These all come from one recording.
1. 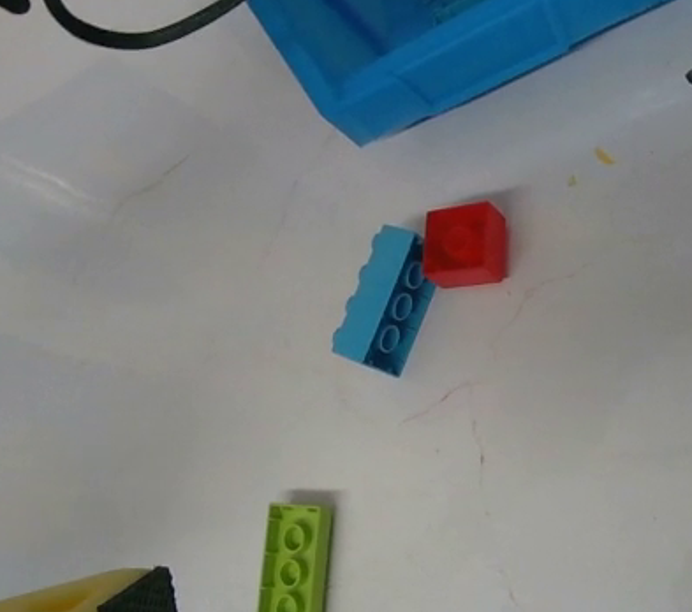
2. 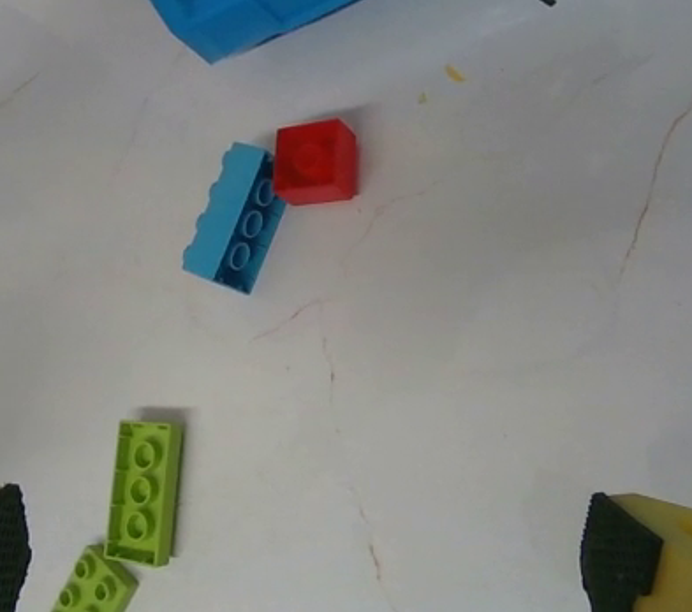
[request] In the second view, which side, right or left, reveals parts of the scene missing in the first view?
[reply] Right.
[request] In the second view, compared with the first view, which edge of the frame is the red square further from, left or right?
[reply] Right.
